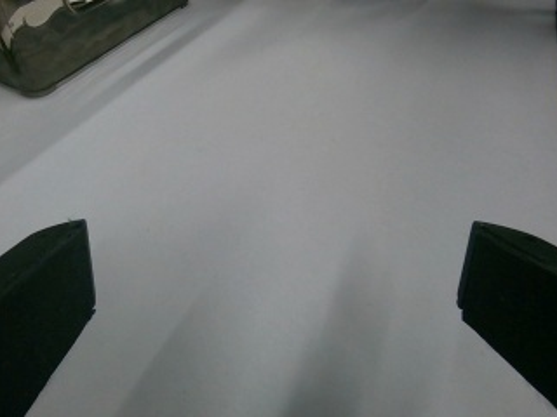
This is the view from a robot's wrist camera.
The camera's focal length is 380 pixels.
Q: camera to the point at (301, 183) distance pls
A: 178 millimetres
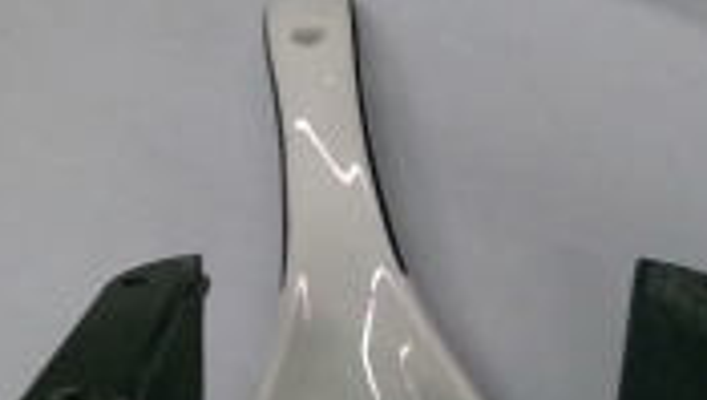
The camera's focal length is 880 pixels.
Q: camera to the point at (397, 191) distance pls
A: 145 millimetres
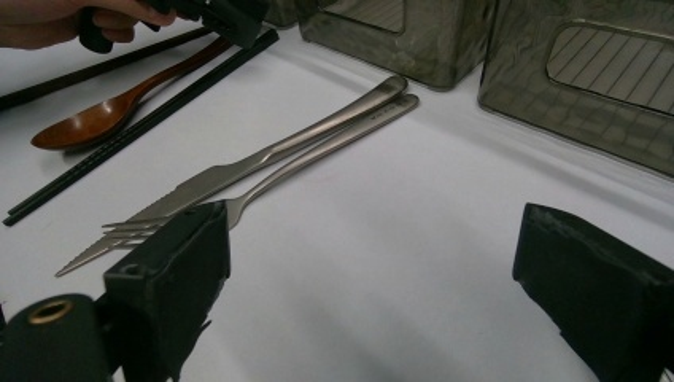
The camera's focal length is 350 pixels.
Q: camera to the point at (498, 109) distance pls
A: 207 millimetres
